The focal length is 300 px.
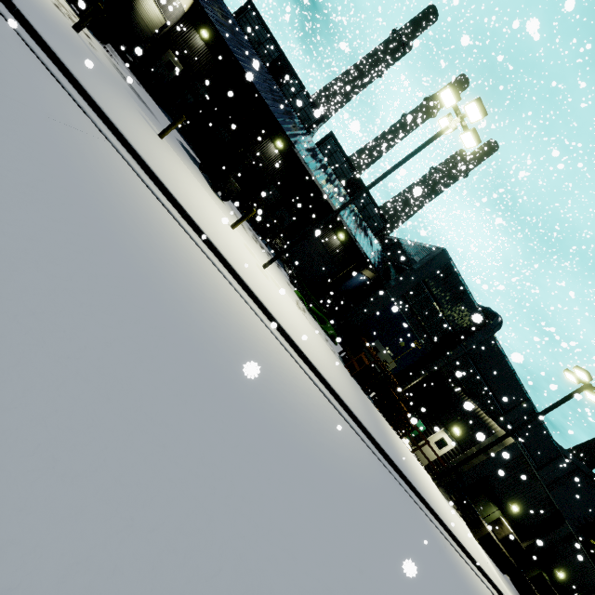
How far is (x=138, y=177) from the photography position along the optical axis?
6.74m

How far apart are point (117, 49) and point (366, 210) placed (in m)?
22.6

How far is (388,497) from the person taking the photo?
7.79 metres

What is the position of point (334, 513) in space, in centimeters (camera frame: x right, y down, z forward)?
(57, 333, 458)

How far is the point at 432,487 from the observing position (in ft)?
49.4

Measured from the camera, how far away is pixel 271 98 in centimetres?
2067

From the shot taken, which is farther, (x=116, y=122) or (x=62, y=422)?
(x=116, y=122)

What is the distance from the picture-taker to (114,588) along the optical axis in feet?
5.52

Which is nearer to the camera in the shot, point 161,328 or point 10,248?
point 10,248

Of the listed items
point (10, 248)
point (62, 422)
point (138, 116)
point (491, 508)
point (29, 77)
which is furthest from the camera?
point (491, 508)

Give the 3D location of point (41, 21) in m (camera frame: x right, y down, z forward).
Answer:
(-5.97, -6.42, 6.93)

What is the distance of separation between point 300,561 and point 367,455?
6240 millimetres

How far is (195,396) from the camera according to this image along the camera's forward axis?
344 centimetres

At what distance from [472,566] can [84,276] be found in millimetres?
16594

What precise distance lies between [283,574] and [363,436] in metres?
7.33

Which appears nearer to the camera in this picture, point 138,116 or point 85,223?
point 85,223

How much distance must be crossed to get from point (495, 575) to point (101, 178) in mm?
22234

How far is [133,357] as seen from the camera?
9.79 ft

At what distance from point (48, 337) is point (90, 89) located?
7216mm

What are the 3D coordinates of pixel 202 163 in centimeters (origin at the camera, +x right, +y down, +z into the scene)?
(-520, -732, 1622)

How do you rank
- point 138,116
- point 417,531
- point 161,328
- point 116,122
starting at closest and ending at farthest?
point 161,328 → point 116,122 → point 417,531 → point 138,116

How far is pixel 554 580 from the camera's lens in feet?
67.2

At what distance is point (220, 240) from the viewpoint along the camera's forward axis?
28.7 feet
